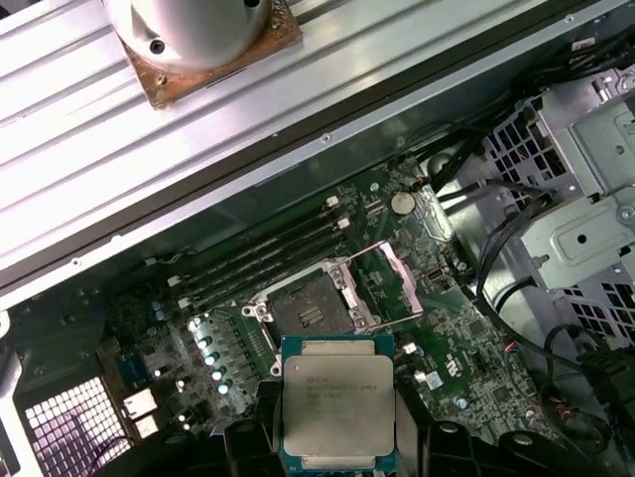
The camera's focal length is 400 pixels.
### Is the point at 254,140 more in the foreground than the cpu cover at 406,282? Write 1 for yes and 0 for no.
0

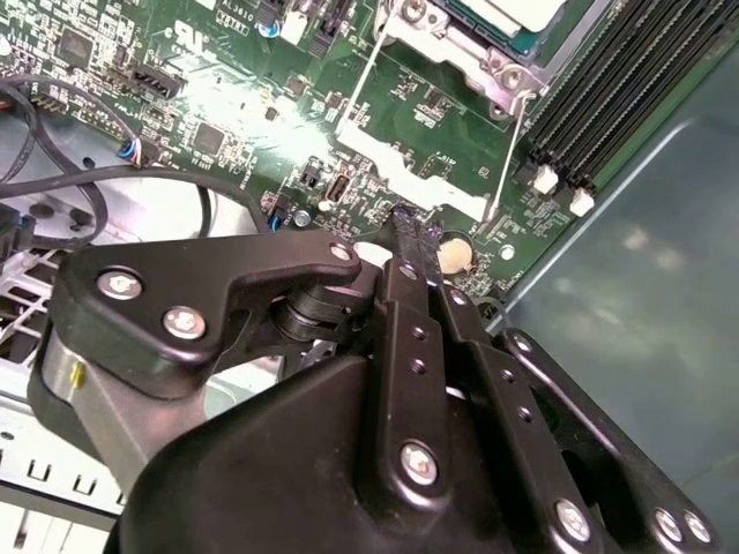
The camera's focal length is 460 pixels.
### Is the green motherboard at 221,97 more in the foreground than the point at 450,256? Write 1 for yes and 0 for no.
1

